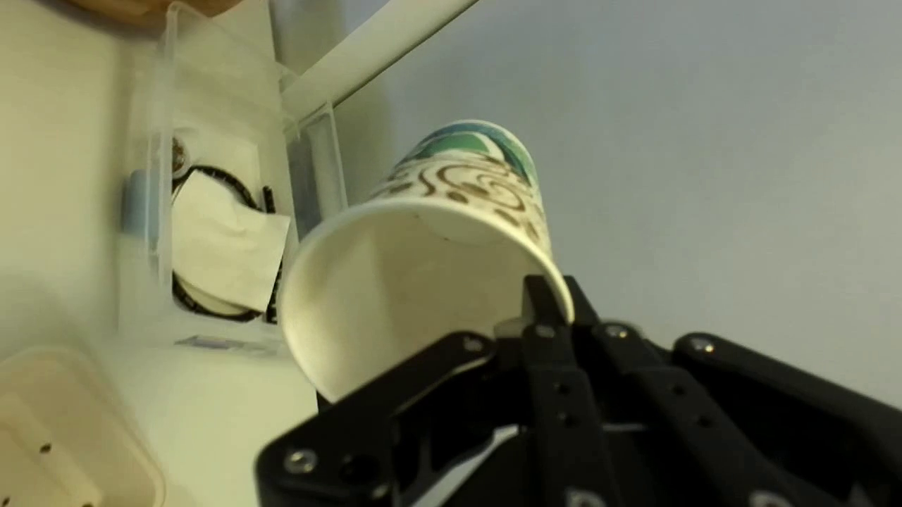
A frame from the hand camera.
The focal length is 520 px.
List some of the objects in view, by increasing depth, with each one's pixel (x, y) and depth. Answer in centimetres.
1. beige plastic tray: [66, 440]; 35.5 cm
2. black round cord: [179, 291]; 47.6 cm
3. white paper: [228, 250]; 54.4 cm
4. clear plastic bin: [205, 79]; 63.5 cm

